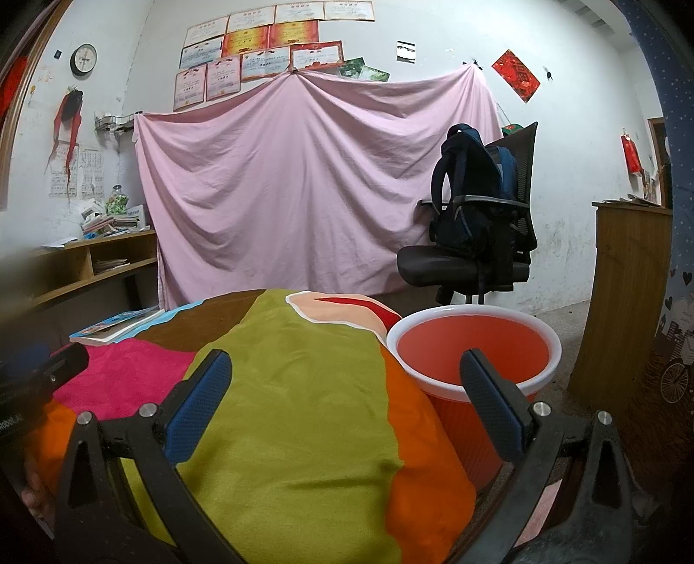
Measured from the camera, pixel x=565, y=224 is 126.8 cm away.
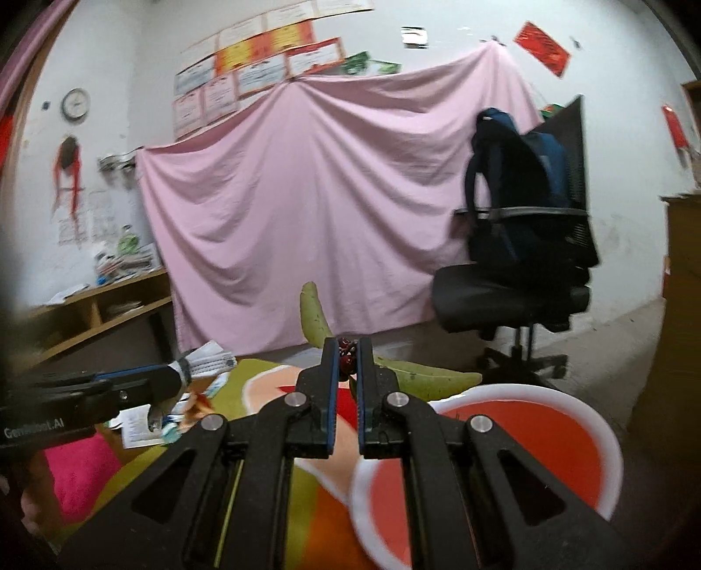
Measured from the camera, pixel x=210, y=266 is 107.2 cm away.
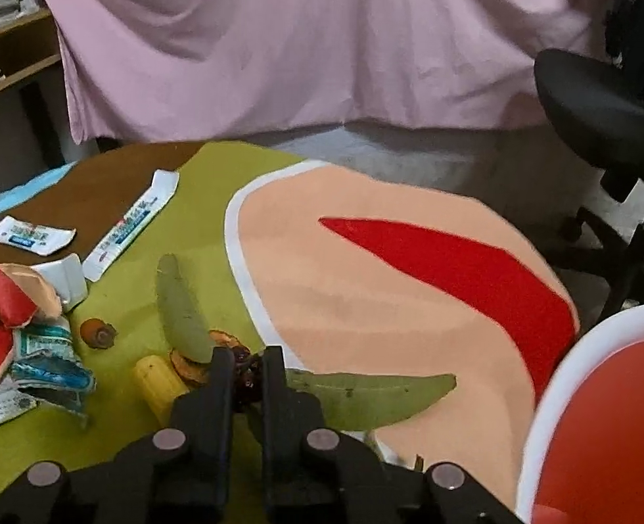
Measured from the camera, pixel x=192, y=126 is 97.7 cm away.
